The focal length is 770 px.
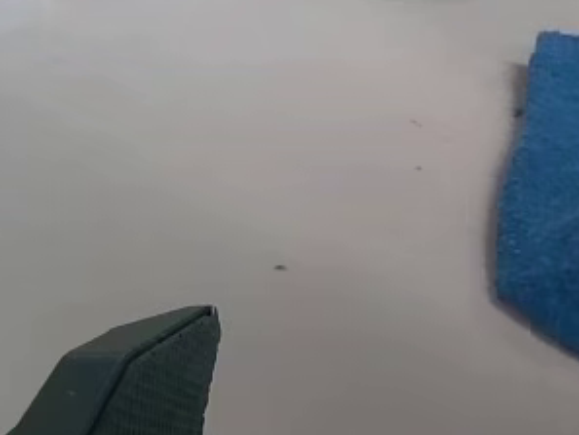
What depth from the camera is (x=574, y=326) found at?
0.165m

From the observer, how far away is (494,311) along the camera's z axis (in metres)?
0.175

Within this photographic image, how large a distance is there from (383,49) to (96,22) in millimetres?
105

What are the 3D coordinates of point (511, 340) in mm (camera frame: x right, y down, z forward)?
(50, 28, 167)

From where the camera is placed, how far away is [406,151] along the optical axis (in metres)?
0.229

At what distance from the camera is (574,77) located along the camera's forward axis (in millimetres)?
250

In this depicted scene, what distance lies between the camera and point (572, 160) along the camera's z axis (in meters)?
0.211

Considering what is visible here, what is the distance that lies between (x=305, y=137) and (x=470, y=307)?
8.2cm

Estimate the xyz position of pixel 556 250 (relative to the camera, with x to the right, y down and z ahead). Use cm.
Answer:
(6.3, 0.8, 17.5)

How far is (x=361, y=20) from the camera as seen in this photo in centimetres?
30.0

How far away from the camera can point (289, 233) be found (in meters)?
0.199

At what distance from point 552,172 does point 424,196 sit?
0.120 feet

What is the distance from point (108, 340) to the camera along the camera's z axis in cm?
8.9

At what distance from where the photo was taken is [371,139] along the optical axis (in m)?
0.234

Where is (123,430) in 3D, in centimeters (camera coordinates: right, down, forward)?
(-1.5, 2.0, 7.4)

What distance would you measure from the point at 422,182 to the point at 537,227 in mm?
40

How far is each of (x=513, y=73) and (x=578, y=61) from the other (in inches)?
0.89
